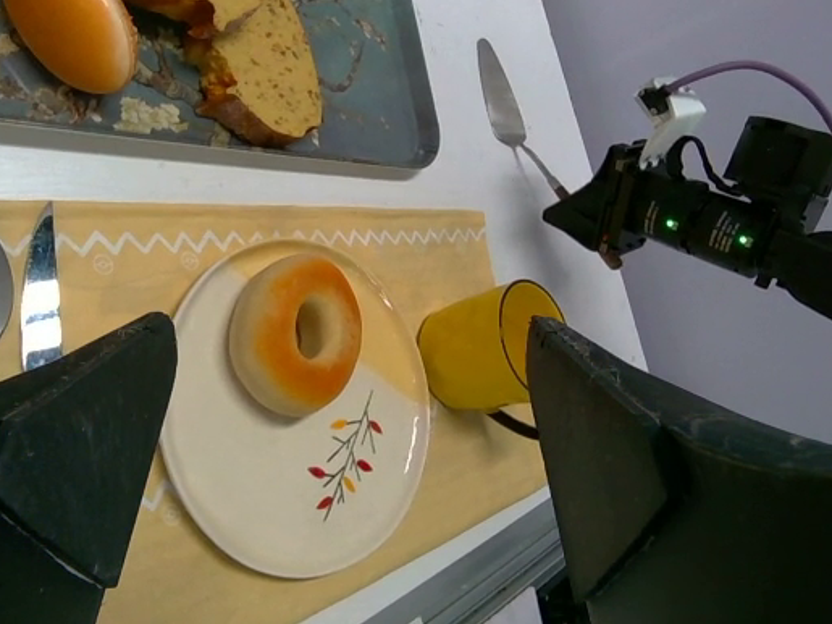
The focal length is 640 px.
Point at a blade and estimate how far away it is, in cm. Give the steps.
Pixel: (503, 110)
Endpoints: (479, 39), (514, 144)
Apparent size = √((514 − 479)² + (144 − 39)²) = 111 px
True size ≈ 11.9 cm
Distance from the camera = focal length × true size / apparent size = 640 × 11.9 / 111 = 68.6 cm
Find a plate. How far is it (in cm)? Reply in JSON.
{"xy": [298, 498], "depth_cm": 38.0}
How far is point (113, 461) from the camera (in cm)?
11.5
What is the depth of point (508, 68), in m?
0.711
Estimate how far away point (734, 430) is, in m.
0.079
